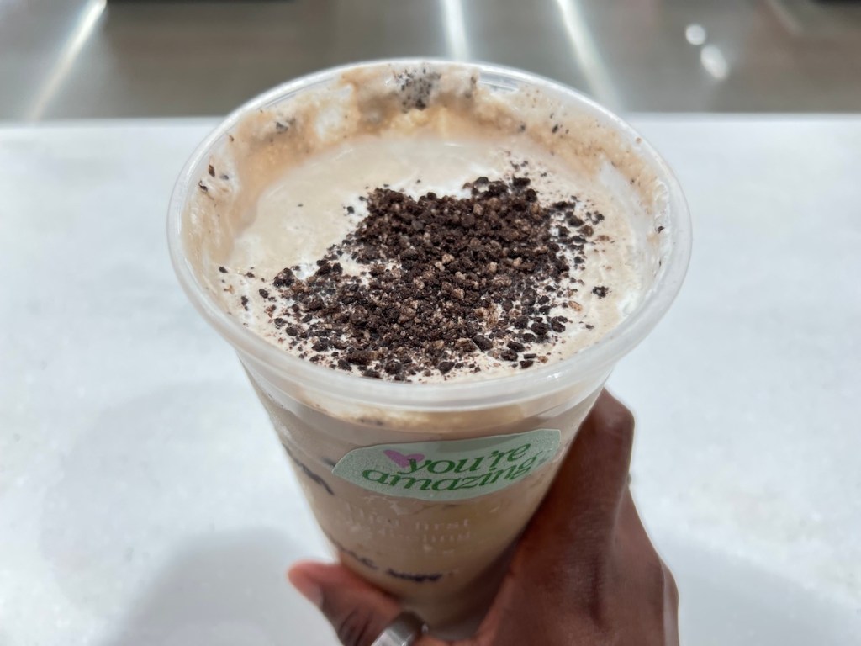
The longest side of the cup lip is approximately 98 millimeters.
The real-world width of the frozen blended drink is close to 109 millimeters.
The longest visible dimension of the sticker on cup seen at column 450, row 464 is 45 millimeters.
The plastic cup seen at column 435, row 439 lies at a distance from the sticker on cup seen at column 450, row 464 of about 8 millimeters.
The plastic cup seen at column 435, row 439 has a width of 86 millimeters.
